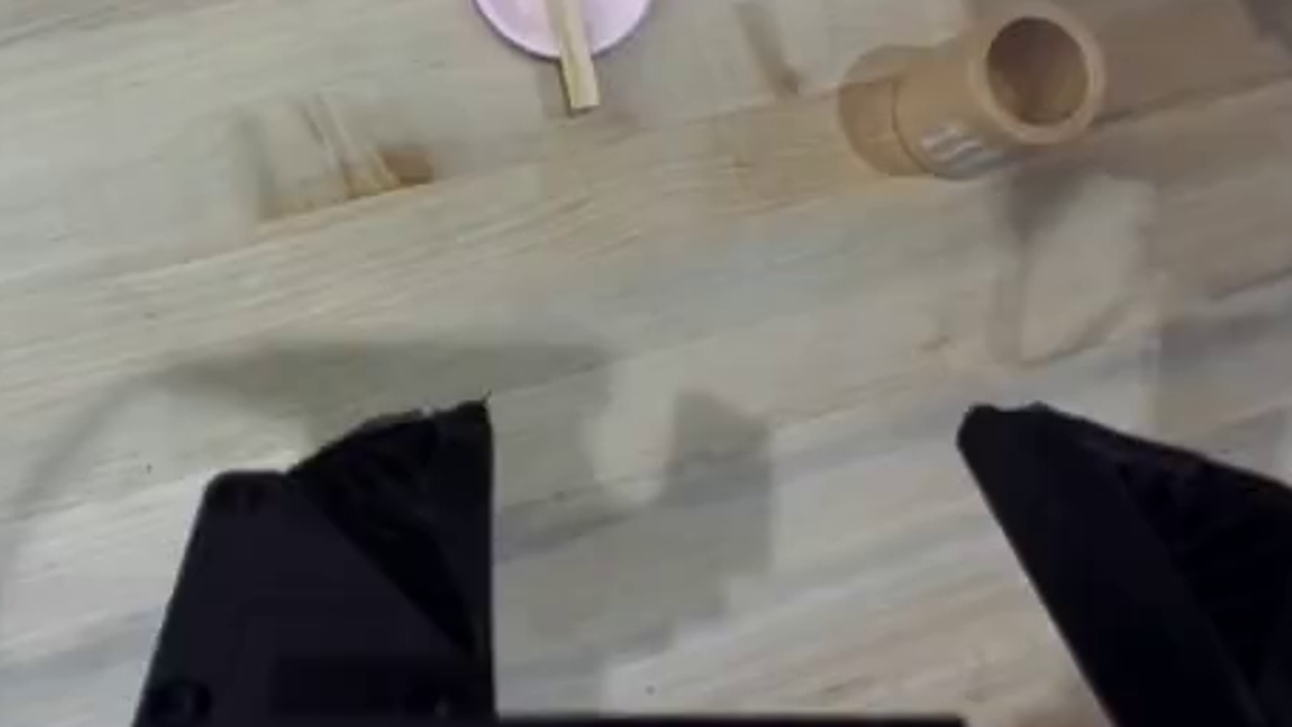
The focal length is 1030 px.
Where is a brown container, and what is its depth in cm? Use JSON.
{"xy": [978, 95], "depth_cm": 40.0}
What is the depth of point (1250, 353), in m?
0.47
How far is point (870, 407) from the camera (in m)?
0.45
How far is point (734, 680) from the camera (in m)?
0.43
